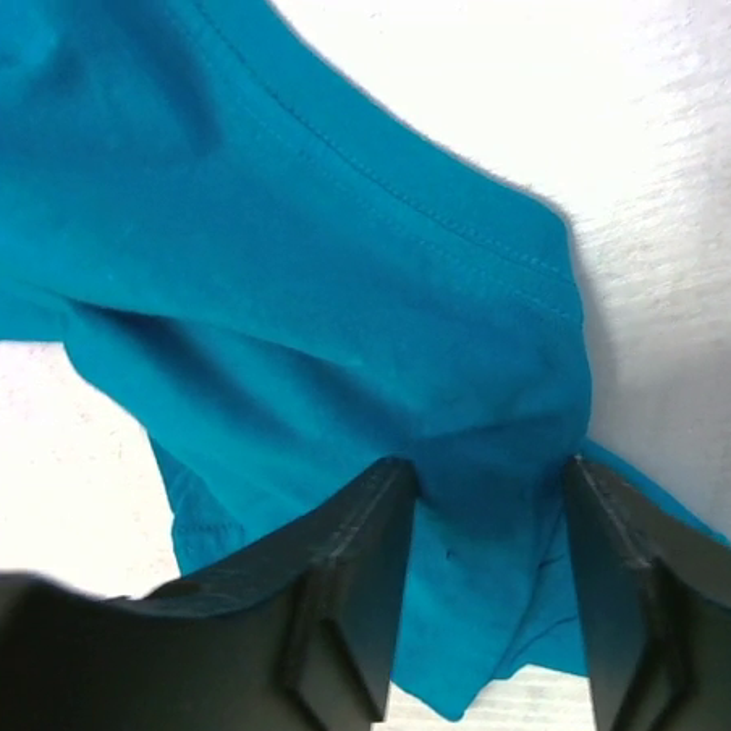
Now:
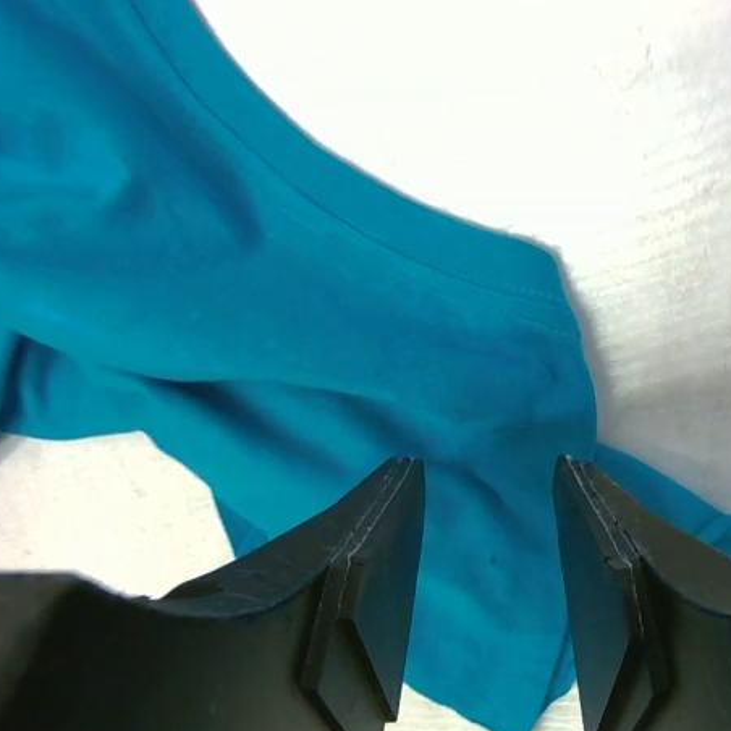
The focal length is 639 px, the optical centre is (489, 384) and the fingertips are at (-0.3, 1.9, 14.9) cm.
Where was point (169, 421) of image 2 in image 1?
[94, 348]
